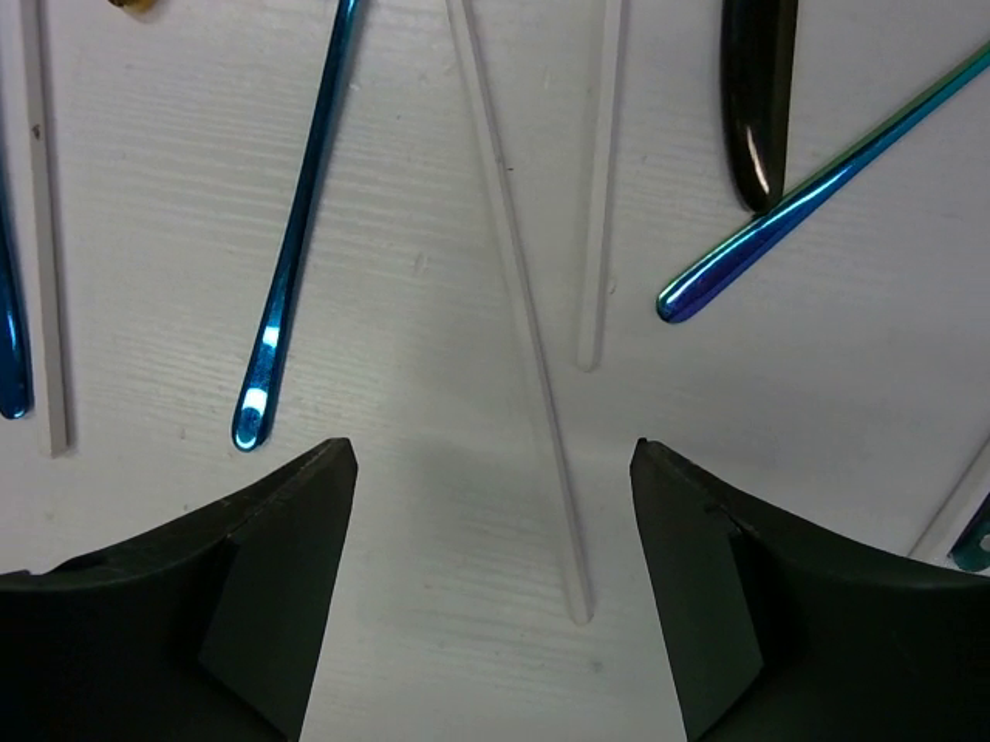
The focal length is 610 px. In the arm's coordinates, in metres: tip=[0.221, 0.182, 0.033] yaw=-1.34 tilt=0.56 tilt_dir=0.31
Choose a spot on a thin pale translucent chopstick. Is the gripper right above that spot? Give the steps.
Thin pale translucent chopstick: at (526, 325)
Going straight down, the gripper lands at: (497, 405)
Offset right in the picture ≈ 0.009 m
Offset up in the picture ≈ 0.026 m
Picture right, in the arm's axes = (cos(yaw), sin(yaw)) = (cos(-1.34), sin(-1.34)) = (0.229, -0.973)
Picture up, in the arm's axes = (-sin(yaw), cos(yaw)) = (0.973, 0.229)
Move = offset right × picture right + offset up × picture up = 0.009 × (0.229, -0.973) + 0.026 × (0.973, 0.229) = (0.027, -0.003) m
New position = tip + move = (0.221, 0.182) + (0.027, -0.003) = (0.248, 0.179) m
Length of the move = √(0.027² + (-0.003)²) = 0.027 m
Lined up (within 0.02 m)? 0.027 ≥ 0.02, so no
